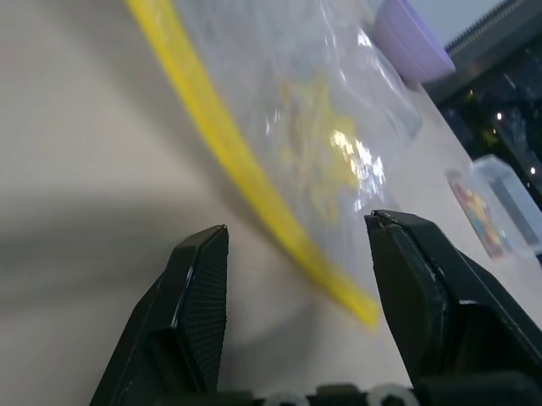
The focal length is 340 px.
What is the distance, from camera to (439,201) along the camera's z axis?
27.9 cm

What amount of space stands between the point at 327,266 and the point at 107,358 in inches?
3.14

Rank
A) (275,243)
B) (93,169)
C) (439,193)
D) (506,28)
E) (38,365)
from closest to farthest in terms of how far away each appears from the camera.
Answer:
(38,365) → (93,169) → (275,243) → (439,193) → (506,28)

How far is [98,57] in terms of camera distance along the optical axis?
4.05 inches

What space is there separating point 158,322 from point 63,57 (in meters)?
0.082

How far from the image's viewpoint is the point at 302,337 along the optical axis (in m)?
0.107

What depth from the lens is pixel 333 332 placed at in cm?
11.6

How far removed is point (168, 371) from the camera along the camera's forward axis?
6.4 centimetres

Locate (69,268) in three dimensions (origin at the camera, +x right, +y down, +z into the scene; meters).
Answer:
(-0.044, 0.014, 0.073)

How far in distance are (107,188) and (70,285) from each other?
27mm

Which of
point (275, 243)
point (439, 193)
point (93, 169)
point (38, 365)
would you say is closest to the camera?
point (38, 365)

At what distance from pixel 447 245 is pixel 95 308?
76 millimetres

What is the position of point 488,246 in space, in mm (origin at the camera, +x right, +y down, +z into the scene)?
(209, 41, 313)

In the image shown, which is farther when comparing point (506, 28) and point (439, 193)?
point (506, 28)

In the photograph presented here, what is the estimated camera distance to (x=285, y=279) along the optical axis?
11.4 centimetres

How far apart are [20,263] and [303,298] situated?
0.266 ft

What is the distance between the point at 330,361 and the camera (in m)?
0.110

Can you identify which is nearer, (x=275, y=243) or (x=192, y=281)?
(x=192, y=281)

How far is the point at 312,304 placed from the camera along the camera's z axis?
0.116 metres

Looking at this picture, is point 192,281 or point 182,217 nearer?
point 192,281

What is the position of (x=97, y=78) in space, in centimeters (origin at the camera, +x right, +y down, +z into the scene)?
(-5.1, -3.8, 10.0)

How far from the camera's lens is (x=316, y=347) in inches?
4.27

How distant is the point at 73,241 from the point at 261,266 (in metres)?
0.055
